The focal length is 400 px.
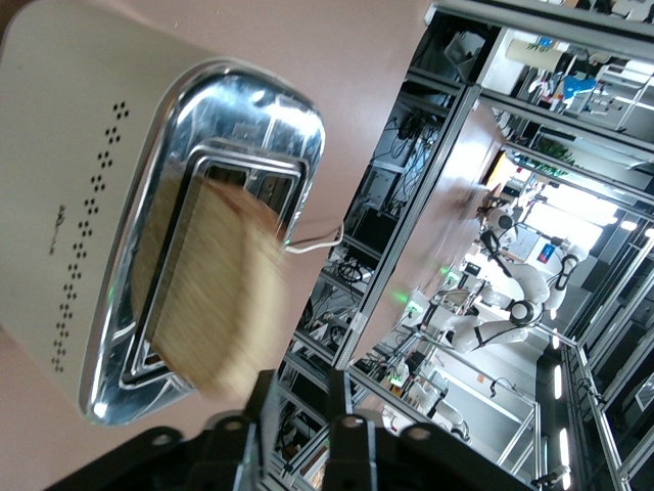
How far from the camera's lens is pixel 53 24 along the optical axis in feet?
0.749

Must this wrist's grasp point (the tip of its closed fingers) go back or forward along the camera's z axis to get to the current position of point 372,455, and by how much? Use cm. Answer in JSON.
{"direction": "back", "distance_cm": 6.2}

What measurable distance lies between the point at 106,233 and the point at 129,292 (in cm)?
3.3

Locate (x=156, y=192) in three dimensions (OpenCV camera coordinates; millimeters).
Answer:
(-86, -27, 196)

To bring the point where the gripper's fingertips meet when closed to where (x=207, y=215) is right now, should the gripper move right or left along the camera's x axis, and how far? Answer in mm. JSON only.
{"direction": "left", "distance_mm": 55}

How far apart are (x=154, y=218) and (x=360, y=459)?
6.24 inches

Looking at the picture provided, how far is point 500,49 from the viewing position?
4.275 ft

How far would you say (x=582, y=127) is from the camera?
1260mm

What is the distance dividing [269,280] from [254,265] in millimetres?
10

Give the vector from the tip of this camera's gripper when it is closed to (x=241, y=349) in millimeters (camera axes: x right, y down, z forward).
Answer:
(-32, -10, 29)

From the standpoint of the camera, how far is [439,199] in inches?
62.70

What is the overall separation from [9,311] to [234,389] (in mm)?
175

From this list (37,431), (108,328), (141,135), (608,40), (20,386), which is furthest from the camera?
(608,40)

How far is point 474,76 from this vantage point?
1312 mm

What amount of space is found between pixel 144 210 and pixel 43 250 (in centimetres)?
8.1

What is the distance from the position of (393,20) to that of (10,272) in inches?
24.83

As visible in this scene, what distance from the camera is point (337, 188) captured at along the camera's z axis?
2.512 feet

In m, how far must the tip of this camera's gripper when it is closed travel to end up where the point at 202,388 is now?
0.069

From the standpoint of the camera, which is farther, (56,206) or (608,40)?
(608,40)

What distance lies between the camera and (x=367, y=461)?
0.309 feet

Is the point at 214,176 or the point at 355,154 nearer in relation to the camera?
the point at 214,176

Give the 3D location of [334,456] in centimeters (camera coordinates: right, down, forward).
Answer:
(0.1, 5.1, 9.7)

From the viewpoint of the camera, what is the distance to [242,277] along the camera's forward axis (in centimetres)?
19.0

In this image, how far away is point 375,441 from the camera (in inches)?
4.34

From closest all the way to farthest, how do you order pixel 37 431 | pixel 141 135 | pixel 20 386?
pixel 141 135 < pixel 20 386 < pixel 37 431

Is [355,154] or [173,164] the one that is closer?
[173,164]

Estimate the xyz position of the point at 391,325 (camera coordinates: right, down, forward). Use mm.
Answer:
(324, 409, 2059)
